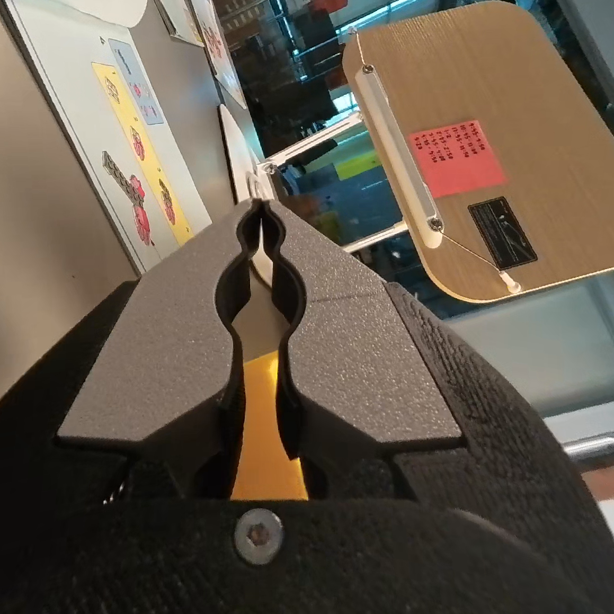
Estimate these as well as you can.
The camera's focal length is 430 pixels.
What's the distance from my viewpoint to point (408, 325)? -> 3.5 inches
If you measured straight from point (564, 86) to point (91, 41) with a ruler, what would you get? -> 19.3 inches
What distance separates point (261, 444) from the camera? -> 7.1 inches
